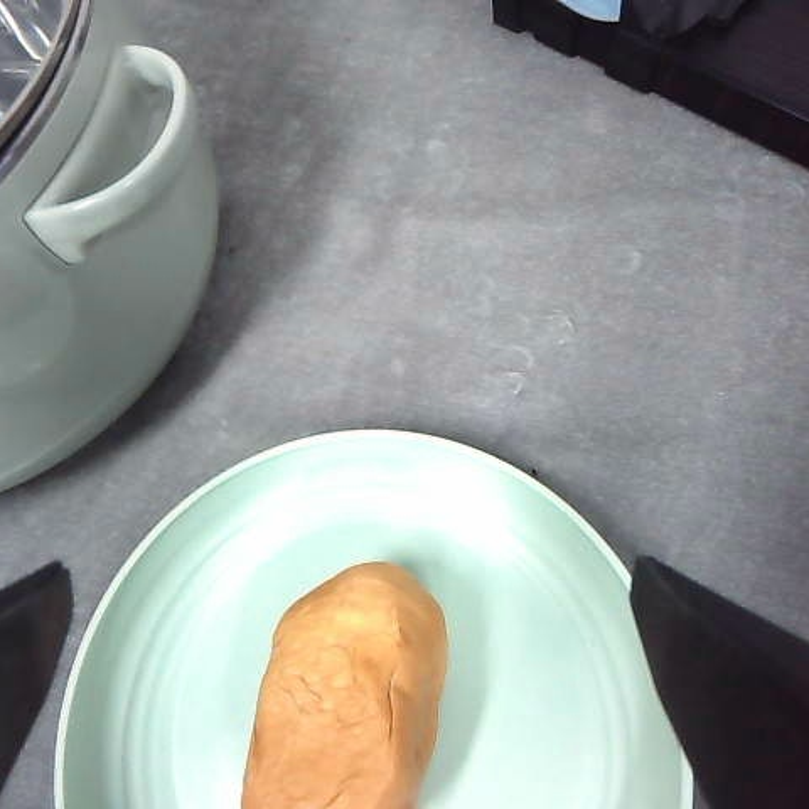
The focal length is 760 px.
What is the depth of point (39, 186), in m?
0.231
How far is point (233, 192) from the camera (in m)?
0.382
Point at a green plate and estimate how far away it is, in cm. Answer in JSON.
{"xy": [540, 558], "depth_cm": 26.8}
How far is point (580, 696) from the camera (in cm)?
25.0
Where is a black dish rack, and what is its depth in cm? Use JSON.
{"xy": [742, 69], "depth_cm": 33.9}
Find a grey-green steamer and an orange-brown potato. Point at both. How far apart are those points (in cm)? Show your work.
Grey-green steamer: at (2, 322), depth ≈ 24.3 cm
Orange-brown potato: at (346, 710), depth ≈ 21.4 cm
Difference across the image ≈ 15.6 cm
Depth difference = 24.3 - 21.4 = 2.9 cm
Straight-line distance = √(difference across the image² + depth difference²) = √(15.6² + 2.9²) = 15.9 cm
